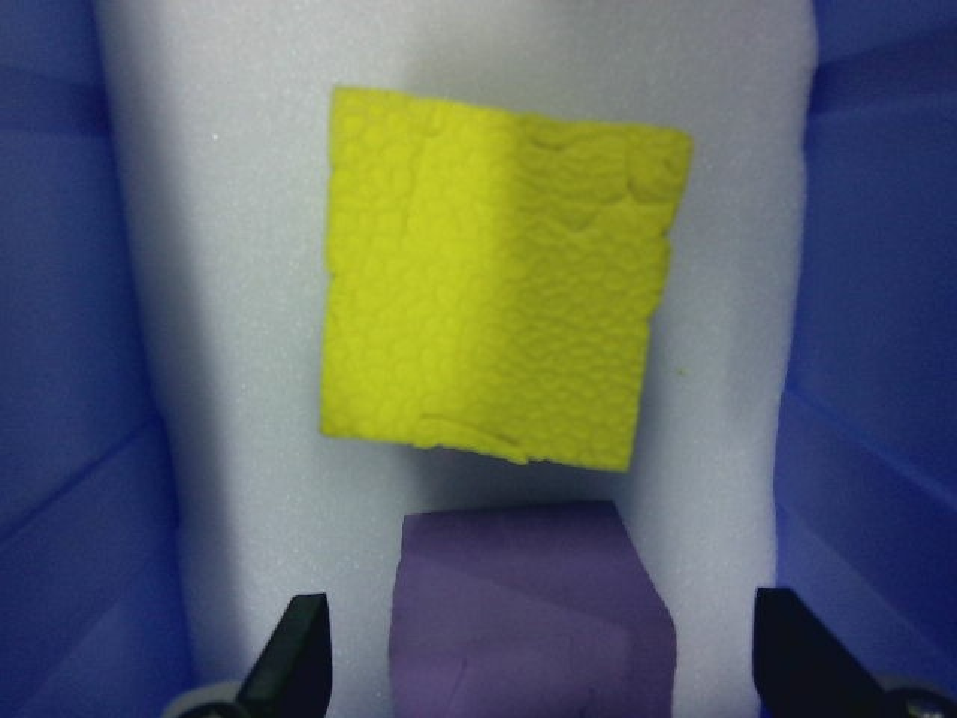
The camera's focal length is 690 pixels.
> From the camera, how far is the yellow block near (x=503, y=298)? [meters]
approx. 0.117 m
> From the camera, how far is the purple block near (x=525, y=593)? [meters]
approx. 0.152 m
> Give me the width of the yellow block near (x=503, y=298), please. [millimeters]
approx. 56 mm
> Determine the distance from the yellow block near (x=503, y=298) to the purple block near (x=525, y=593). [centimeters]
approx. 7.1 cm
